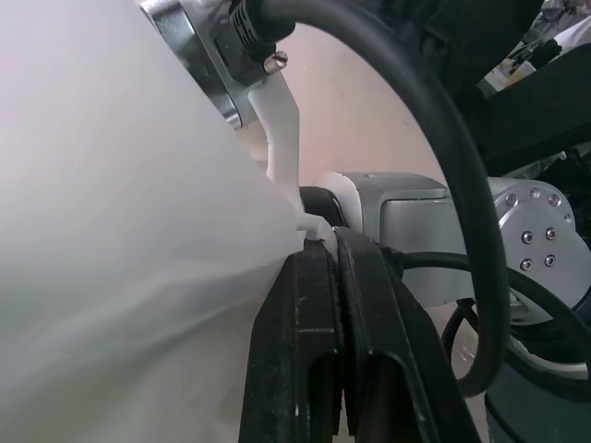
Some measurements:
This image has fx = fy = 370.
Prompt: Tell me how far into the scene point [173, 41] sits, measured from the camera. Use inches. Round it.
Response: Depth: 4 in.

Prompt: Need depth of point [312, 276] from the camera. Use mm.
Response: Maybe 68 mm.

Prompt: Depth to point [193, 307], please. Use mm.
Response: I'd estimate 70 mm.

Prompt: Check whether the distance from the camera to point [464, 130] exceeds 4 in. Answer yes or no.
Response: No

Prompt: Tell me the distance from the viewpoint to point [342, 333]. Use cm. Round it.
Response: Around 6 cm.

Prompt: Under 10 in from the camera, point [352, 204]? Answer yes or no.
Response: Yes

